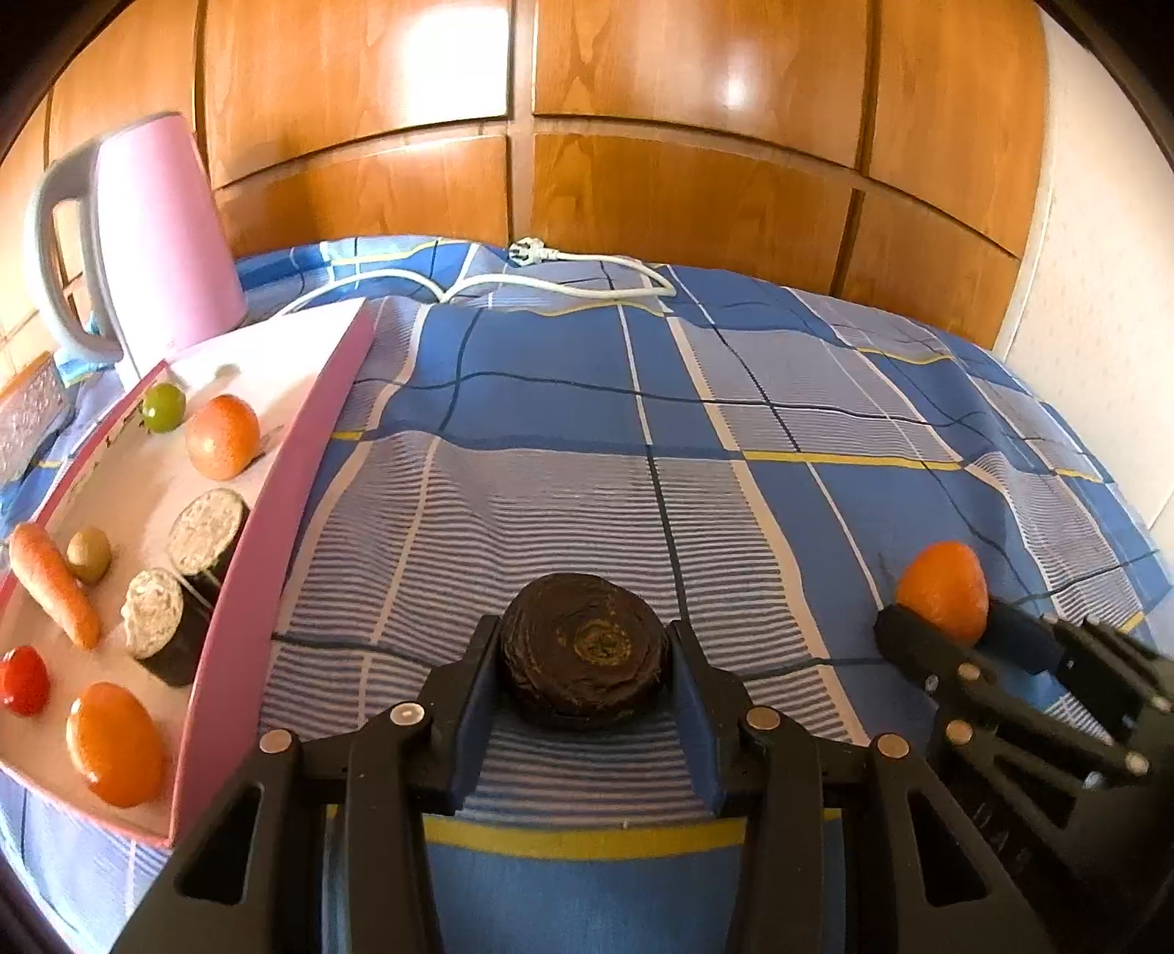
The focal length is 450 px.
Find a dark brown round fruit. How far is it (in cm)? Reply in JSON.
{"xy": [585, 647], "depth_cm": 10.0}
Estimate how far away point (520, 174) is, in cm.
35.0
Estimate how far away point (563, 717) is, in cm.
9.4
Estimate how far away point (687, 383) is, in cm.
23.9
